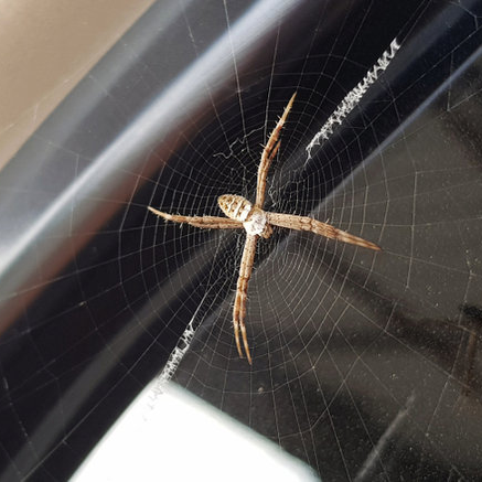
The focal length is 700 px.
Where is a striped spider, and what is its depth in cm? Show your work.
Location: (259, 227)
Edges: (239, 355), (295, 93)
Size in the image = sqrt((295 - 239)**2 + (355 - 93)**2) = 268 px
Real size ~ 4.9 cm
Distance from the camera = focal length * real size / size in the image = 700 * 4.9 / 268 = 12.8 cm
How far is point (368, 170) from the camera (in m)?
0.127
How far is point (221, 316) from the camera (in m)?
0.128
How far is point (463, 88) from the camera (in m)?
0.114
